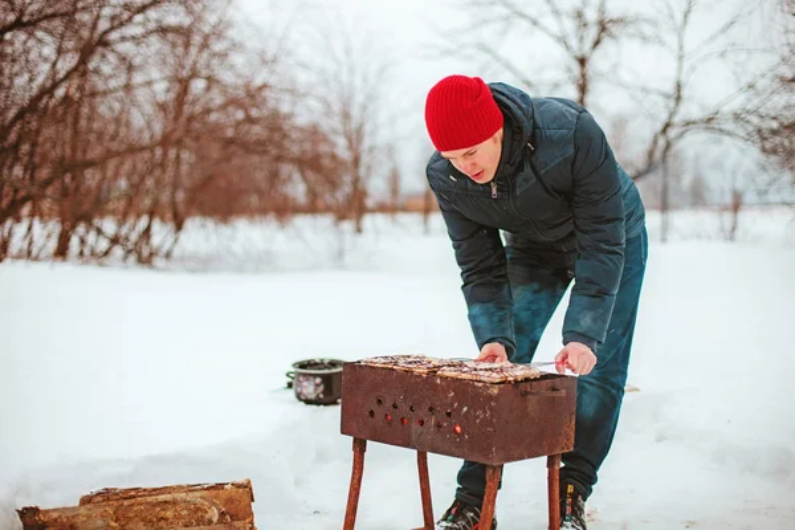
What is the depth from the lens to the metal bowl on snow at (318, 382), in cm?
473.0
